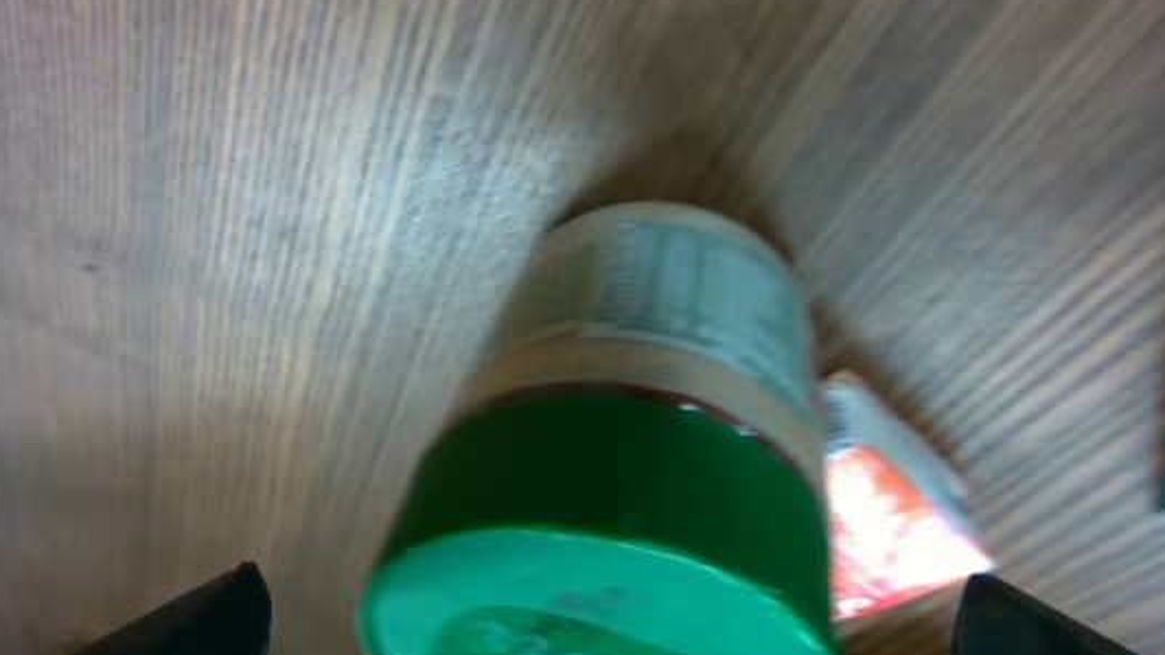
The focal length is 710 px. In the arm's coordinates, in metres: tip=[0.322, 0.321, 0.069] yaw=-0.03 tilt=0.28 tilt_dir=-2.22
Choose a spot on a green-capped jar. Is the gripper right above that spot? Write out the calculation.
Green-capped jar: at (596, 607)
Where the gripper would land: (609, 604)
Gap right in the picture ≈ -0.001 m
Gap up in the picture ≈ 0.006 m
Picture right, in the arm's axes = (cos(yaw), sin(yaw)) = (cos(-0.03), sin(-0.03)) = (1.000, -0.030)
Picture up, in the arm's axes = (-sin(yaw), cos(yaw)) = (0.030, 1.000)
Move = gap right × picture right + gap up × picture up = -0.001 × (1.000, -0.030) + 0.006 × (0.030, 1.000) = (-0.001, 0.006) m
New position = tip + move = (0.322, 0.321) + (-0.001, 0.006) = (0.321, 0.327) m
Length of the move = √((-0.001)² + 0.006²) = 0.006 m
Lined up (within 0.02 m)? 0.006 < 0.02, so yes
